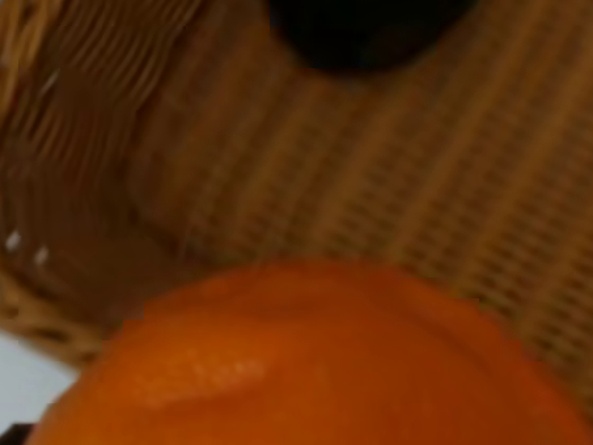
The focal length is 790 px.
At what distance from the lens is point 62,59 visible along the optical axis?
22.6cm

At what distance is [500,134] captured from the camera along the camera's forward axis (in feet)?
0.910

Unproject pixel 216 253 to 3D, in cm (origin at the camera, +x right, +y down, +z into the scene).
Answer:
(-2.7, 1.0, 26.4)

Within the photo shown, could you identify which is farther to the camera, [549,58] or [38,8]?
[549,58]

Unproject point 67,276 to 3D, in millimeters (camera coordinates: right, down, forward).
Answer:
(-64, 15, 220)

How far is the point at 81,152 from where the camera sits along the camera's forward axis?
9.59 inches

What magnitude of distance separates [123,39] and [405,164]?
101 mm

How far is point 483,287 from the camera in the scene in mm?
270

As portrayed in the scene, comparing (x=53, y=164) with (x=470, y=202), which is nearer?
(x=53, y=164)

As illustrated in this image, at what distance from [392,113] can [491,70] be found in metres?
0.038

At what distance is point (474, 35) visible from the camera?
27.9cm

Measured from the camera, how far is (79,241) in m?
0.235

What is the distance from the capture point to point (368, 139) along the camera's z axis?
0.273 metres

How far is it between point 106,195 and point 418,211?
0.105 metres

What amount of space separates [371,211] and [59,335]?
11.5cm

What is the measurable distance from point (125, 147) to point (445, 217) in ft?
0.364

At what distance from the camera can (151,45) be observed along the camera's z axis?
0.259 metres

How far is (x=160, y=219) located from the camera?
0.865 feet

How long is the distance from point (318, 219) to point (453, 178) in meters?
0.049

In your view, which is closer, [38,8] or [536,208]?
[38,8]

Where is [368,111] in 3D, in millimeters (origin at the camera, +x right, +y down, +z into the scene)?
(25, -38, 273)
